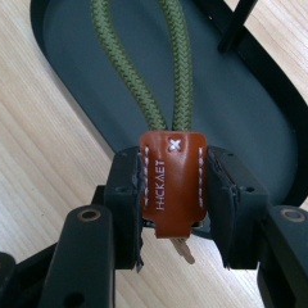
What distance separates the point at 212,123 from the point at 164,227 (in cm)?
17.1

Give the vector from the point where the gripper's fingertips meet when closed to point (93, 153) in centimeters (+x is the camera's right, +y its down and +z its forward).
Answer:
(-6.1, -0.7, 13.5)

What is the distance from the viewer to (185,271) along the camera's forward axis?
237 millimetres

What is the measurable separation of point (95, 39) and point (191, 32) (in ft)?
0.302

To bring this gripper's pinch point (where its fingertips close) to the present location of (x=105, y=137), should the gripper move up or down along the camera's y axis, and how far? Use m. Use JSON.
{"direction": "up", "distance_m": 0.021}

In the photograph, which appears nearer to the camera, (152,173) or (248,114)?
(152,173)

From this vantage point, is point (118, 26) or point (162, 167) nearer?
point (162, 167)

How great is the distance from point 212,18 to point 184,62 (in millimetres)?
199

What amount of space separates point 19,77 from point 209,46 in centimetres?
18.0

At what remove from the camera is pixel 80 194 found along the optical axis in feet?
0.793

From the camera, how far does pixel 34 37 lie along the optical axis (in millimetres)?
260

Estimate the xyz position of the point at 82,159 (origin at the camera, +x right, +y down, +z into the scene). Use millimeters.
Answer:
(-63, 5, 246)

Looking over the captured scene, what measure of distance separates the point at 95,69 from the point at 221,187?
210 mm

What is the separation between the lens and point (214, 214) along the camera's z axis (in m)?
0.091

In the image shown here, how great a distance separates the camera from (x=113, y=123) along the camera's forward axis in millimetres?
252

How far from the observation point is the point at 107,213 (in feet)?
0.232

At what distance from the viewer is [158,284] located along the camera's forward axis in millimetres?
234

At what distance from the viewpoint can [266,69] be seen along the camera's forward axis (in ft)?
0.811

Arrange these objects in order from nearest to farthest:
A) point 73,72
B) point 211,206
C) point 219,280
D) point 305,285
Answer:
point 305,285 < point 211,206 < point 219,280 < point 73,72

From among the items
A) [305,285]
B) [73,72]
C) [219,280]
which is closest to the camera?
[305,285]

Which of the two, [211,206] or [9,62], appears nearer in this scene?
[211,206]

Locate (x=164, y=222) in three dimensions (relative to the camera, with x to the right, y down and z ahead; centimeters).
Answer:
(0.4, 2.4, 9.9)

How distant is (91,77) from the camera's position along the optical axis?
10.12 inches

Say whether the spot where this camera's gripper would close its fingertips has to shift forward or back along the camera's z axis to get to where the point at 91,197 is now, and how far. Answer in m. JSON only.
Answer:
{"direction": "forward", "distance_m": 0.129}

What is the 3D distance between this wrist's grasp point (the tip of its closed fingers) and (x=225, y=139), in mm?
153

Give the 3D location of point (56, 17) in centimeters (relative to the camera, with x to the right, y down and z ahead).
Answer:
(-9.3, -13.1, 26.4)

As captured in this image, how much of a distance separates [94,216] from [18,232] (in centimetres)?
19.8
